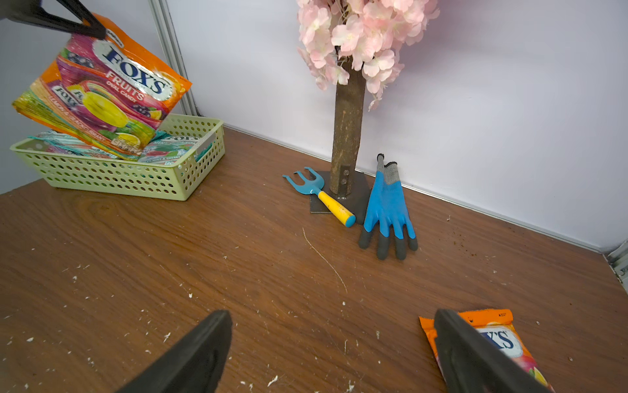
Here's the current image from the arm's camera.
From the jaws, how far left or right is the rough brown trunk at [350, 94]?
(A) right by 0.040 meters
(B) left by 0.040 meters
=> (A) right by 0.040 meters
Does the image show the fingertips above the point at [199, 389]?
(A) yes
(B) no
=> (A) yes
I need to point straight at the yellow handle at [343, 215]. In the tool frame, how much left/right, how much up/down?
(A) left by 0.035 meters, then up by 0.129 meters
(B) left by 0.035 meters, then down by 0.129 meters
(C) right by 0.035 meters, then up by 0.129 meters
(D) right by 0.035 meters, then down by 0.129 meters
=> (D) right by 0.035 meters, then down by 0.129 meters
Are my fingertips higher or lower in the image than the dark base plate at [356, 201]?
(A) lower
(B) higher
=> (A) lower
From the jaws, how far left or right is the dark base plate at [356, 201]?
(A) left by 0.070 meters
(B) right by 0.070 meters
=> (B) right by 0.070 meters
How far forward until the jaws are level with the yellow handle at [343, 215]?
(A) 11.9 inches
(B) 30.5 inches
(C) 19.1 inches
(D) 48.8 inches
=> (A) 11.9 inches
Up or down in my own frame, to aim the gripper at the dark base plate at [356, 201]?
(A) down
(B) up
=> (A) down
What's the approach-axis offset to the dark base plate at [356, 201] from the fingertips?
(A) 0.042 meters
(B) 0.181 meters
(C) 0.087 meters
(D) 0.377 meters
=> (D) 0.377 meters
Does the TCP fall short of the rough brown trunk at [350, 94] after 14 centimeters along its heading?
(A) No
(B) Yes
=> (B) Yes
